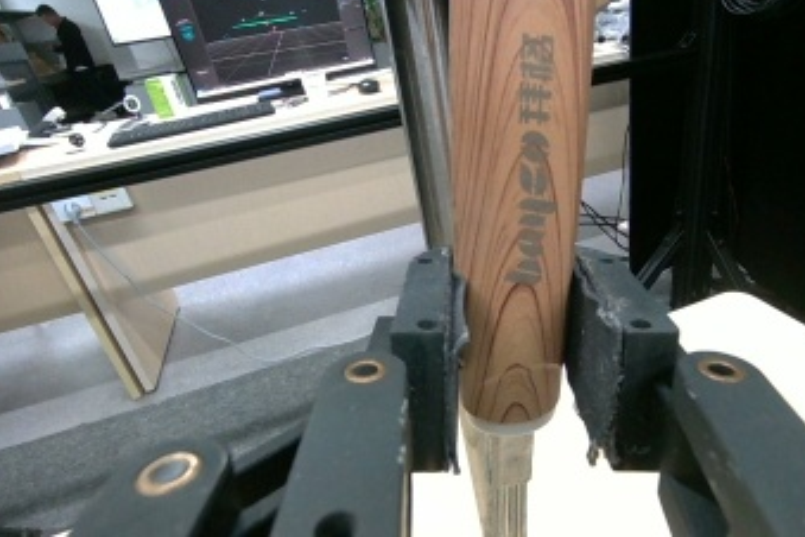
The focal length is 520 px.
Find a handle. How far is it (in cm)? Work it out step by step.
Pixel: (518, 146)
Opposite edges: (454, 197), (580, 197)
Span in the image = 580 − 454 = 126 px
Real span ≈ 2.3 cm
Distance from the camera = focal length × real span / span in the image = 520 × 2.3 / 126 = 9.5 cm
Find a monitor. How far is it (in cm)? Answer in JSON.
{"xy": [262, 24], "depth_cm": 152.6}
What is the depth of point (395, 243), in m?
2.210
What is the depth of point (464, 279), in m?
0.100
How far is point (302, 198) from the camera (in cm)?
144.5
